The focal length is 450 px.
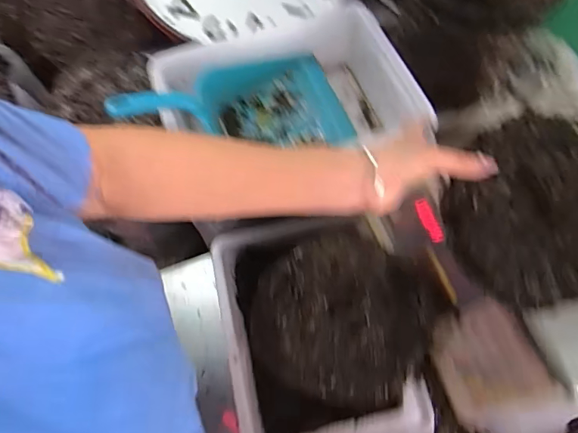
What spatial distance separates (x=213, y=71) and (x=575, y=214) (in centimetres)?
55.4

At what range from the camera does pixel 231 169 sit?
0.40m

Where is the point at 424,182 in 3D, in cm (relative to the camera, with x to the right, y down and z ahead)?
(18.7, -4.7, 61.8)

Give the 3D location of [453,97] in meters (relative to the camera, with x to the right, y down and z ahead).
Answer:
(0.284, -0.207, 0.774)

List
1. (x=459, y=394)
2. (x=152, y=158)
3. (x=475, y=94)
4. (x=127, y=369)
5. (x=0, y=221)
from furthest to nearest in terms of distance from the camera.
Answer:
(x=475, y=94) > (x=459, y=394) > (x=152, y=158) > (x=127, y=369) > (x=0, y=221)

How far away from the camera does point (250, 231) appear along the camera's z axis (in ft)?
2.49

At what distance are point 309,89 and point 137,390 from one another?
0.59 meters

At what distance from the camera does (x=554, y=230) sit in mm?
461

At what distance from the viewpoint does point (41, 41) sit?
0.78 metres

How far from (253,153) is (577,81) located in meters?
0.73

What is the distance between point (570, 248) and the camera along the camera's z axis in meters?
0.46

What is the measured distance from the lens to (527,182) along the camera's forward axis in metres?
0.47

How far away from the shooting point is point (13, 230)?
9.68 inches

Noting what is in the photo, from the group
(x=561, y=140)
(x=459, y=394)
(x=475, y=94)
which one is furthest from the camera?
(x=475, y=94)

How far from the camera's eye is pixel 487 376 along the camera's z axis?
584 millimetres

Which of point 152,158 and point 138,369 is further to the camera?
point 152,158

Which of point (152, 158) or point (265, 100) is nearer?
point (152, 158)

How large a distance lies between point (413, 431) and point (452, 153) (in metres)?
0.46

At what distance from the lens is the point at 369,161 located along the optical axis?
1.288ft

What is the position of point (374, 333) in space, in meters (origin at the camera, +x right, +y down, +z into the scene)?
(0.105, 0.145, 0.555)

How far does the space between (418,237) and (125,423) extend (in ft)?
1.50

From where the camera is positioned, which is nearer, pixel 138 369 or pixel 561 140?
pixel 138 369

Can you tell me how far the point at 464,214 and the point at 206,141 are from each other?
10.47 inches
